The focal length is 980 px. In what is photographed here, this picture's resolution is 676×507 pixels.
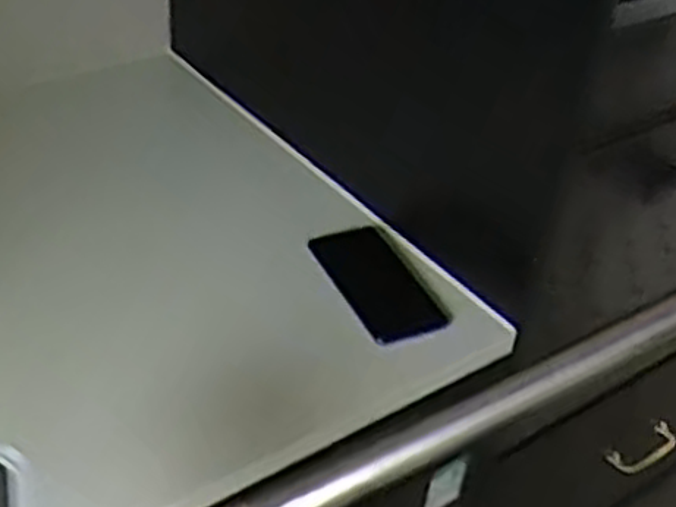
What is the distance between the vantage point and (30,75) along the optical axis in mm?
968

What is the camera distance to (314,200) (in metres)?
1.033

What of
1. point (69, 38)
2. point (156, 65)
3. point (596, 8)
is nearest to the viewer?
point (596, 8)

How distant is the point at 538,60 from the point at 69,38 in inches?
17.76

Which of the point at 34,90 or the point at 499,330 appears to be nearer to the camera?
the point at 499,330

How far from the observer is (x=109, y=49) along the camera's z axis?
994 millimetres

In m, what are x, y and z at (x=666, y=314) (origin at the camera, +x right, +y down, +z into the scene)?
(0.120, 0.022, 0.353)

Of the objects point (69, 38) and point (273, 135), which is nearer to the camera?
point (69, 38)

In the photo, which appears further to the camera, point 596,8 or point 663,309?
point 596,8

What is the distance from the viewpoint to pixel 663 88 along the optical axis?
101.8 centimetres

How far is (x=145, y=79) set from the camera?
103.2cm

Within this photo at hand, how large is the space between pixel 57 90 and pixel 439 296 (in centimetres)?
42.8

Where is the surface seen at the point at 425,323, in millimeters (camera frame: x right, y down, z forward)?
(79, 63, 877)

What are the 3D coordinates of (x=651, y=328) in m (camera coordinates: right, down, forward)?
(0.116, 0.028, 0.356)

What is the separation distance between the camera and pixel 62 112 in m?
0.984

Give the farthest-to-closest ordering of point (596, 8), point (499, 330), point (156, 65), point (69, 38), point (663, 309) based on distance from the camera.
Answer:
point (156, 65), point (69, 38), point (499, 330), point (596, 8), point (663, 309)

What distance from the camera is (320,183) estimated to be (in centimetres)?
103.3

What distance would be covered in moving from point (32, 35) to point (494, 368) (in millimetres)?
540

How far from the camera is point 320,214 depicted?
3.402ft

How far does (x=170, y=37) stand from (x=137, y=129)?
231 millimetres

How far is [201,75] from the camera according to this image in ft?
3.903

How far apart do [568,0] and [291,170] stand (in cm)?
36.8

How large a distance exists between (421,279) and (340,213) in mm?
144
